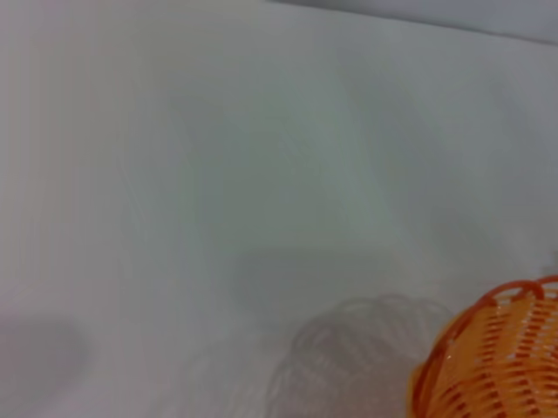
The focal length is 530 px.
> How distant is the surface at x=436, y=268 from the surface at x=177, y=350 in centimeters?
around 18.6 centimeters
> Looking at this photo, what's the depth of the surface at x=271, y=181 in centimeters?
around 33.2 centimeters
> Are the camera and the surface at x=352, y=98 separated by more than 91 centimeters? (yes/no)
no
> What depth would a depth sensor at the camera report for the surface at x=436, y=268 in centimeters?
around 36.0 centimeters
> Estimate, in the real 3D scene, the distance from the surface at x=476, y=99 to the surface at x=278, y=77. Answer in centimeters.
around 20.7 centimeters
> Give me the range from the camera to the surface at x=278, y=77. Answer in centimeters.
around 38.5 centimeters
> Camera distance of the surface at x=476, y=99 in centimeters?
around 48.6 centimeters
